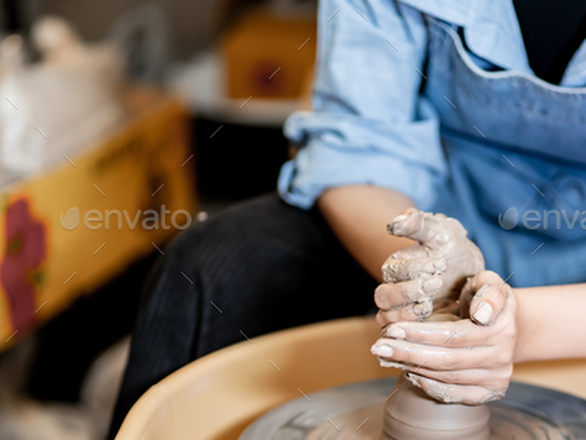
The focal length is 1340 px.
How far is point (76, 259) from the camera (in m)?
1.553
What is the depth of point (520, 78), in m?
1.012
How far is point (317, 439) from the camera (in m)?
0.947
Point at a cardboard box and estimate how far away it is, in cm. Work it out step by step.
Position in the image: (269, 56)
Endpoints: (227, 76), (316, 32)
Span in pixels = √((316 − 227)² + (76 − 32)²) = 99 px
Actual span ≈ 14.7 cm
Depth = focal length × actual span / span in pixels = 1340 × 14.7 / 99 = 199.0 cm
